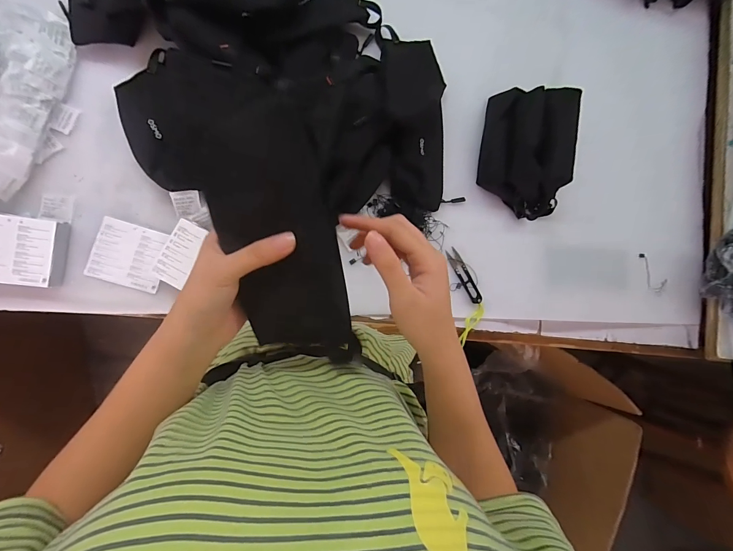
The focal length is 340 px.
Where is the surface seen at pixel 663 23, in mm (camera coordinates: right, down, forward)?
(567, -481, 669)

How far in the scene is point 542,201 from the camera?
1.942ft

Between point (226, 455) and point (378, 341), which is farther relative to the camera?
point (378, 341)

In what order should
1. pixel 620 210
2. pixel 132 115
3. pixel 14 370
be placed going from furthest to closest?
pixel 14 370, pixel 620 210, pixel 132 115

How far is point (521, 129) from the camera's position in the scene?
562 millimetres

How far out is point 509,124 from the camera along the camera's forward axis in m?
0.568

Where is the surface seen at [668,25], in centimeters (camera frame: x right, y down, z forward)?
(57.4, -47.6, 66.8)

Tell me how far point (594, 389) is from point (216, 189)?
3.385ft

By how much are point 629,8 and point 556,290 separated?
552mm

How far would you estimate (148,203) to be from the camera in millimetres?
497

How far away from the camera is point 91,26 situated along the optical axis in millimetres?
478

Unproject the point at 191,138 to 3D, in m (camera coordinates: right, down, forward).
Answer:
(-0.241, -0.187, 0.468)

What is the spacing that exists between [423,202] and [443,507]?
0.445m

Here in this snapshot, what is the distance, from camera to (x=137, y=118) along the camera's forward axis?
479mm

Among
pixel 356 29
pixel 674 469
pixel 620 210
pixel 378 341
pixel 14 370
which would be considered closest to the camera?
pixel 378 341

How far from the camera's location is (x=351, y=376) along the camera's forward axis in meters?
0.316

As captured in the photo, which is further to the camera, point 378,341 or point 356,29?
point 356,29

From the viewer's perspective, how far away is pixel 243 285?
481 millimetres

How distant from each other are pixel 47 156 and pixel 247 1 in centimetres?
35.9

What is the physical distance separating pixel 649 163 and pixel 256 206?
0.710m

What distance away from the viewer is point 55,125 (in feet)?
1.581

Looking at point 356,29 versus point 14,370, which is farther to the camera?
point 14,370

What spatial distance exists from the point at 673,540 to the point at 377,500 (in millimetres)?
1782
